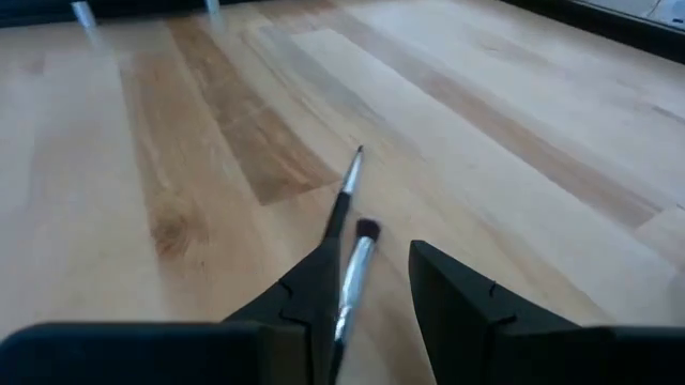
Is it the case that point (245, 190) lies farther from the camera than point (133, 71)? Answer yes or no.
no
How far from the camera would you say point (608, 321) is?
0.117 m
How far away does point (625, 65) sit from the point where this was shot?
0.280 m
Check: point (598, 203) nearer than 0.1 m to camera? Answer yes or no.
no
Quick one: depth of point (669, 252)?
0.139 m
